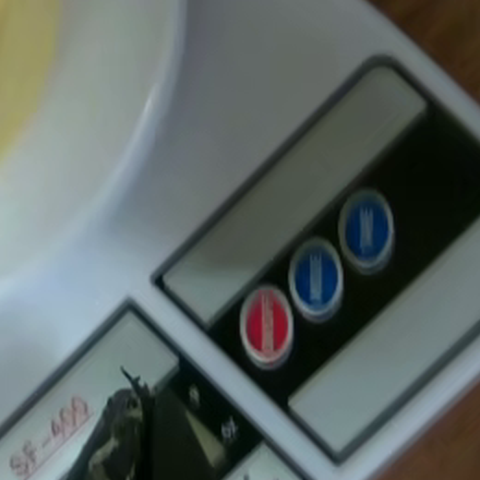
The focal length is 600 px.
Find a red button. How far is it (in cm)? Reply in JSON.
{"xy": [268, 322], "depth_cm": 12.5}
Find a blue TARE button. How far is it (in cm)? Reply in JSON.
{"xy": [366, 218], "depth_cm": 12.3}
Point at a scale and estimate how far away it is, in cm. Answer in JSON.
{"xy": [300, 244], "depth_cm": 12.4}
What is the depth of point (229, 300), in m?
0.13
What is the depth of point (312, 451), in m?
0.12
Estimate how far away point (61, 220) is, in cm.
11.9
